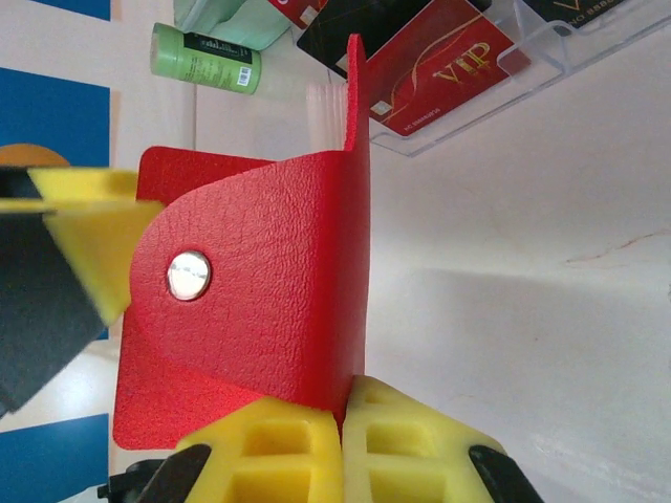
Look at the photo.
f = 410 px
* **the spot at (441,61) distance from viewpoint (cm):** 18.8
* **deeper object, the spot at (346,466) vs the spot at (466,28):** spot at (466,28)
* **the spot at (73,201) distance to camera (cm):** 21.0
